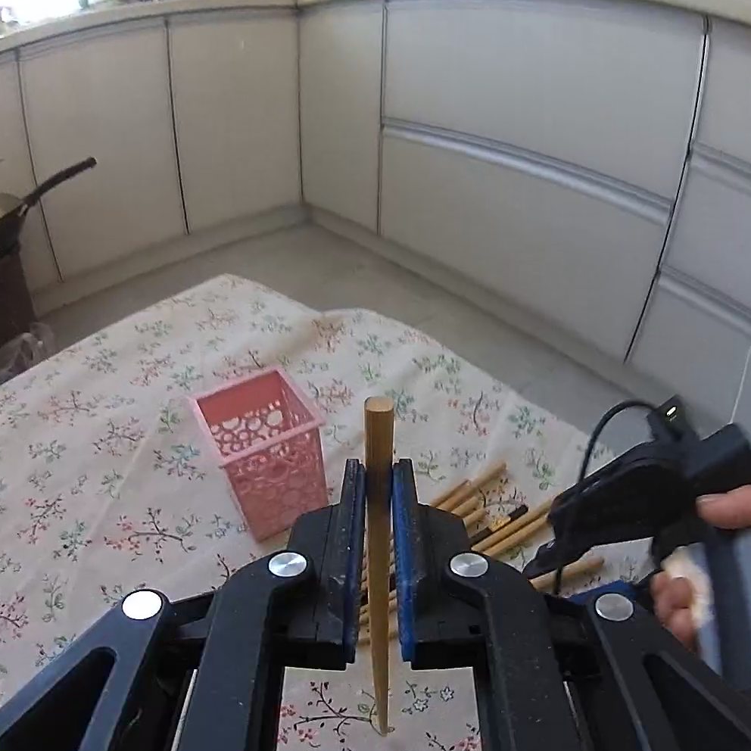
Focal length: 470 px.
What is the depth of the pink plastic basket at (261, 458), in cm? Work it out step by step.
Real size ≈ 7.0 cm
Edge pixels: (223, 470), (321, 425)
Apparent size = sqrt((321 - 223)^2 + (470 - 425)^2) = 108 px
Depth = focal length * real size / apparent size = 470 * 7.0 / 108 = 30.5 cm
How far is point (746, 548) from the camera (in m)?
0.138
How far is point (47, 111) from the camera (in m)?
0.793
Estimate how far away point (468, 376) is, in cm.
49.8
